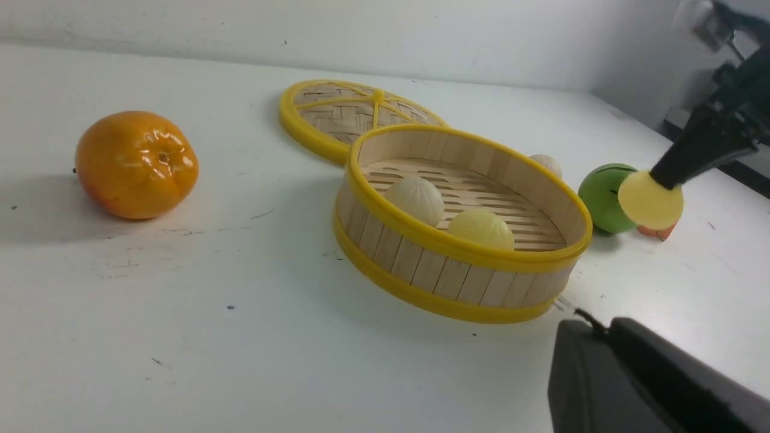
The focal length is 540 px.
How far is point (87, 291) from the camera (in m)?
0.347
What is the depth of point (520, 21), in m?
0.968
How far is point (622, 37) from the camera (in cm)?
111.6
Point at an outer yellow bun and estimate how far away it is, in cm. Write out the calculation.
Location: (651, 203)
Edge pixels: (639, 225), (658, 184)
Apparent size = sqrt((658 - 639)^2 + (225 - 184)^2) = 45 px
Real size: about 3.9 cm
Depth = focal length * real size / apparent size = 540 * 3.9 / 45 = 46.8 cm
